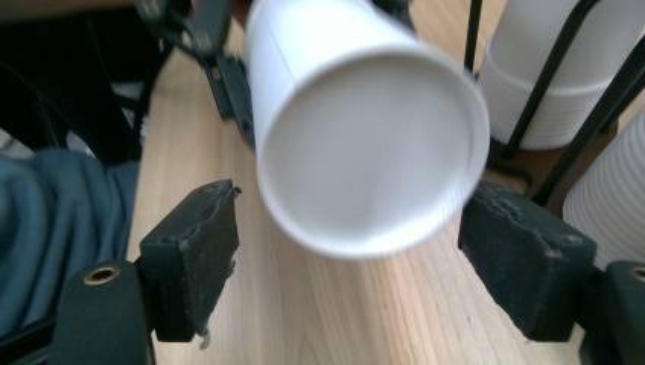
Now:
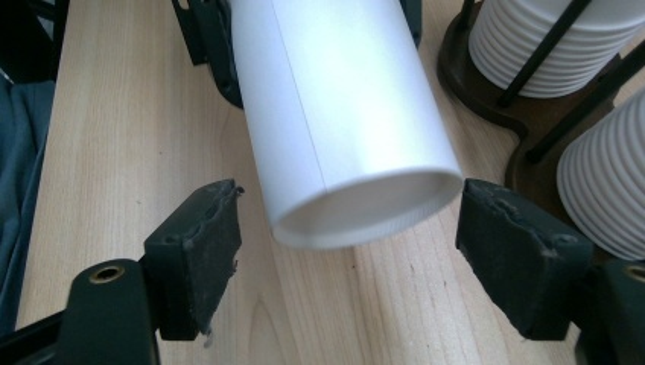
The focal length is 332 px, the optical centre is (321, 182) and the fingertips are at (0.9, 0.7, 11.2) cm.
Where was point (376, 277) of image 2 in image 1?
[405, 314]
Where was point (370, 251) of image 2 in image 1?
[398, 291]
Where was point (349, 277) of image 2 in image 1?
[381, 315]
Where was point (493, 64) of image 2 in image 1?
[492, 125]
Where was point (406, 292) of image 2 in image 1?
[434, 328]
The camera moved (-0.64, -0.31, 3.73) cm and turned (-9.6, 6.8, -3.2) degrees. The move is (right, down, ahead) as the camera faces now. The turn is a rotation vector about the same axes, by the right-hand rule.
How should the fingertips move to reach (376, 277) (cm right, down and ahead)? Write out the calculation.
Same point in image 1: (405, 314)
Lens distortion: small
Corrected for the turn = (405, 314) rotated by (9.6, -6.8, 3.2) degrees = (356, 254)
Shift in y = 254 − 277 = -23 px
Pixels from centre = 254 − 182 = 72 px
Depth = (focal length × move down − pixels from centre × move ahead) ÷ shift = (332 × (-0.31) − 72 × 3.73) ÷ (-23) = (-102.92 − 268.56) ÷ (-23) = -371.48 ÷ (-23) = 16.2 cm
Right of the camera = (x − centre x) × depth ÷ focal length = (376 − 321) × 16.2 ÷ 332 = 2.7 cm
Down from the camera = (y − centre y) × depth ÷ focal length = (277 − 182) × 16.2 ÷ 332 = 4.6 cm
Offset = (right, down, depth) − fingertips = (2.7, 4.6, 16.2) − (0.9, 0.7, 11.2) = (1.8, 3.9, 5.0) cm
Would closing now pinch that exact spot? no
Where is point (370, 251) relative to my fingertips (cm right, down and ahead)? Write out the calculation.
Same point in image 1: (398, 291)
Lens distortion: small
Corrected for the turn = (398, 291) rotated by (9.6, -6.8, 3.2) degrees = (351, 233)
Shift in x = 351 − 370 = -19 px
Pixels from centre = 351 − 321 = 30 px
Depth = (focal length × move right − pixels from centre × move ahead) ÷ shift = (332 × (-0.64) − 30 × 3.73) ÷ (-19) = (-212.48 − 111.9) ÷ (-19) = -324.38 ÷ (-19) = 17.1 cm
Right of the camera = (x − centre x) × depth ÷ focal length = (370 − 321) × 17.1 ÷ 332 = 2.5 cm
Down from the camera = (y − centre y) × depth ÷ focal length = (251 − 182) × 17.1 ÷ 332 = 3.6 cm
Offset = (right, down, depth) − fingertips = (2.5, 3.6, 17.1) − (0.9, 0.7, 11.2) = (1.6, 2.9, 5.9) cm
Would closing now pinch that exact spot? no
